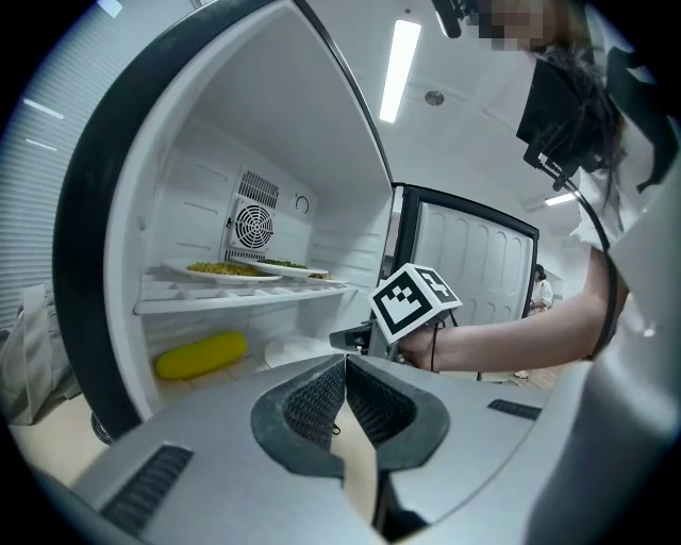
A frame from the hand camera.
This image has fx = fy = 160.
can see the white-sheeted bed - no
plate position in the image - (293,349)
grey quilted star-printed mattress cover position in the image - can't see any grey quilted star-printed mattress cover
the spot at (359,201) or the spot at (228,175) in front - the spot at (228,175)
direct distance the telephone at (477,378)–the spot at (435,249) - not in frame
